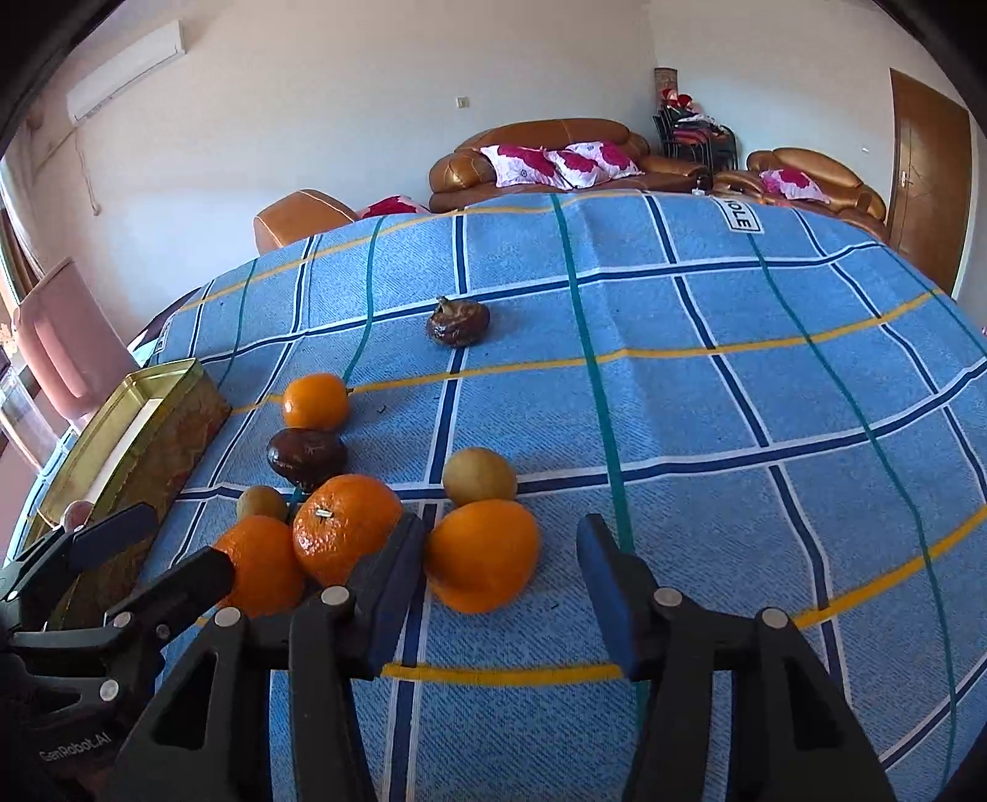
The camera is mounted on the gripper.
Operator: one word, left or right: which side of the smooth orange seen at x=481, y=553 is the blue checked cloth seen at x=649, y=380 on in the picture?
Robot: Right
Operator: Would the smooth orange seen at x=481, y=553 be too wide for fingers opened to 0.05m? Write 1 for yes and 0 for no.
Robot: 0
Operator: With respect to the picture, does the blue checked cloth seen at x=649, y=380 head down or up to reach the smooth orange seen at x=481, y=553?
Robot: Down
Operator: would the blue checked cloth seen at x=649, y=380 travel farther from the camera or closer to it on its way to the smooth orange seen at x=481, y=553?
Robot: Closer
